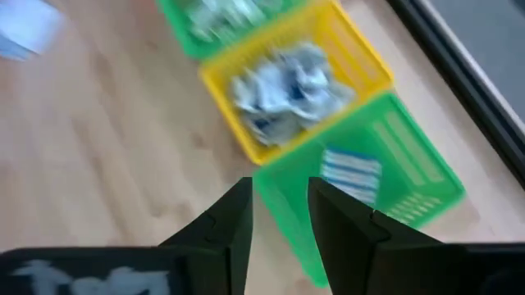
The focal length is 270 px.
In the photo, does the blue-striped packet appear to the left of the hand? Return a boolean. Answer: False
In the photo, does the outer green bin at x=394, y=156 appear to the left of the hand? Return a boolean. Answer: False
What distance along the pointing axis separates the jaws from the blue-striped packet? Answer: 15.9 cm.
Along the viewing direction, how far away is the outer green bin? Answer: 27.9 cm.
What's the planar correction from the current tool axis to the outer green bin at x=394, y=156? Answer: 13.0 cm right and 5.3 cm down.
